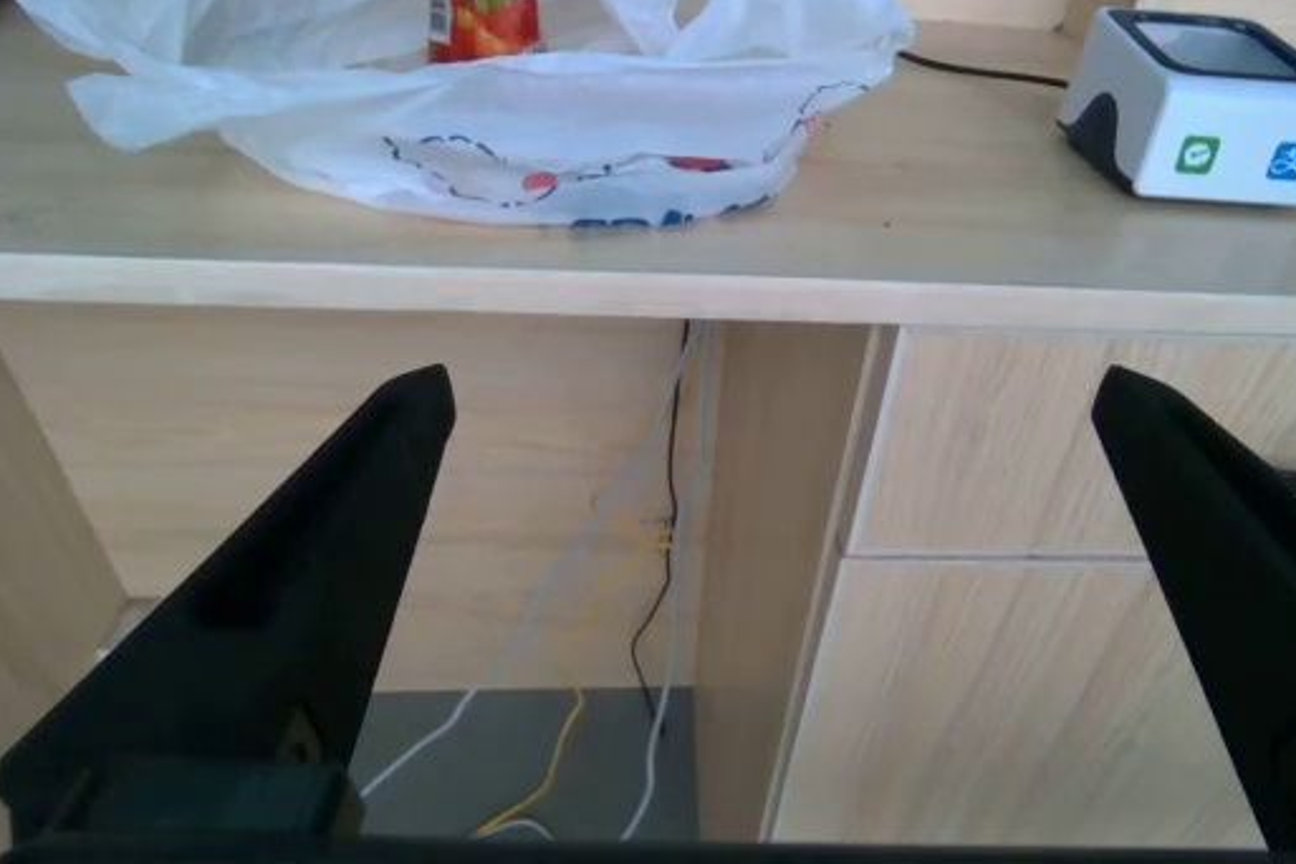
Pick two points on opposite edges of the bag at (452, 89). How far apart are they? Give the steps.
True size ≈ 30.3 cm
Edges: (69, 89), (870, 89)
Size in pixels = 870 - 69 = 801 px
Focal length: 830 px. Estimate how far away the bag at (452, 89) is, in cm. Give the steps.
Distance = focal length * true size / size in pixels = 830 * 30.3 / 801 = 31.4 cm
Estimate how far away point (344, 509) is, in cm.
9.4
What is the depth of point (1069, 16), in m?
0.668
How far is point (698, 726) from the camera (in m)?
1.058
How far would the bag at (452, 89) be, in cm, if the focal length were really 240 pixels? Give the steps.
Distance = focal length * true size / size in pixels = 240 * 30.3 / 801 = 9.1 cm
